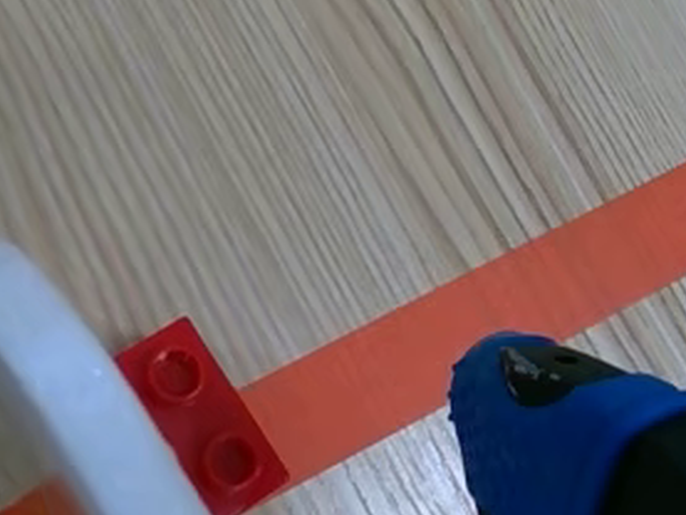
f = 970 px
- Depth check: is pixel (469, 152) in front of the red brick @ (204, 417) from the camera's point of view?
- no
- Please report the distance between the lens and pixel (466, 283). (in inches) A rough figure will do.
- 8 inches
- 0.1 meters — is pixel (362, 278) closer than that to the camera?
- no
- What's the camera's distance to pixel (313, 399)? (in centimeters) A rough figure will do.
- 19 centimeters
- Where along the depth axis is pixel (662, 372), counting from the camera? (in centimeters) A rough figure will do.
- 21 centimeters
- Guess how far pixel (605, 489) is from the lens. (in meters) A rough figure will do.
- 0.10 meters
